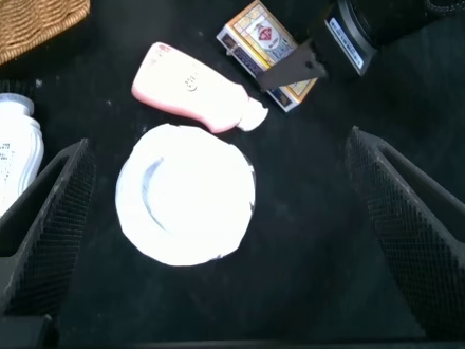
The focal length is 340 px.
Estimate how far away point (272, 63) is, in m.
0.316
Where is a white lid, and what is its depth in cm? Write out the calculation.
Location: (185, 193)
Edge pixels: (123, 166), (246, 228)
Size in the image = sqrt((246 - 123)^2 + (228 - 166)^2) = 138 px
Physical size: about 9.8 cm
Depth = focal length * physical size / size in the image = 340 * 9.8 / 138 = 24.1 cm
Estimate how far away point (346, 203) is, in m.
0.315
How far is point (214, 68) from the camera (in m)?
0.325
